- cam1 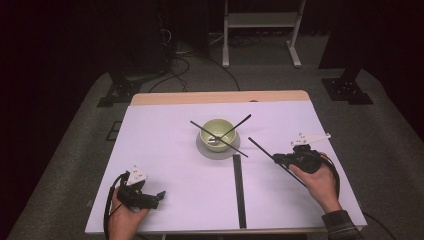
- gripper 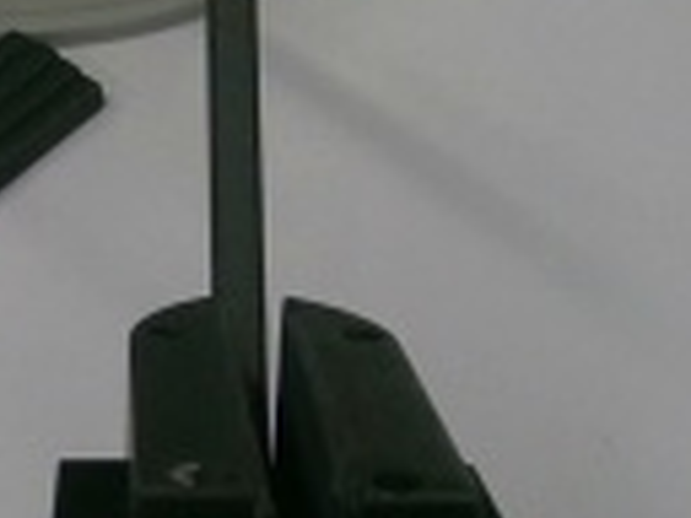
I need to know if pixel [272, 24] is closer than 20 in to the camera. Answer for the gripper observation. yep
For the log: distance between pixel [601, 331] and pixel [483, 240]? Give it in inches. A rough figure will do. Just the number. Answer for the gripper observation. 1
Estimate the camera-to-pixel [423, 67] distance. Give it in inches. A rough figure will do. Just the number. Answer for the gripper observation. 9
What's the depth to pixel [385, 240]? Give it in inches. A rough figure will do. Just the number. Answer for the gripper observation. 8
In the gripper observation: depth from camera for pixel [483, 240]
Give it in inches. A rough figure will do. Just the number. 8
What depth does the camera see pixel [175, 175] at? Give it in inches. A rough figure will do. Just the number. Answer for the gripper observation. 8
